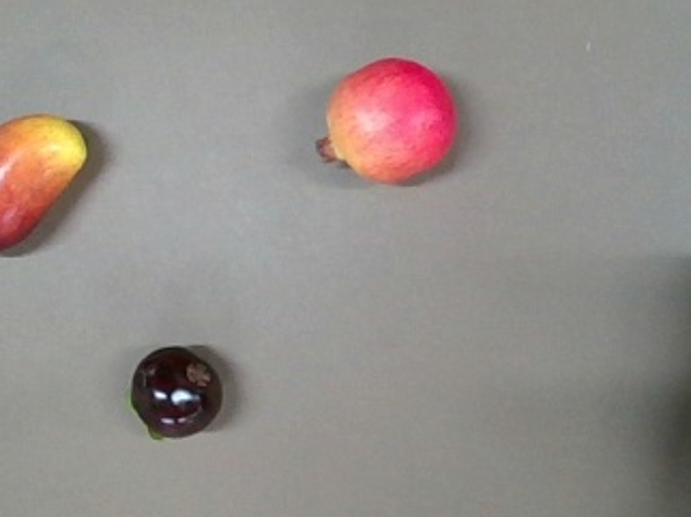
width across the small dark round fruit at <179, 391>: 5.8 centimeters.
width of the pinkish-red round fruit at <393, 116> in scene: 7.8 centimeters.
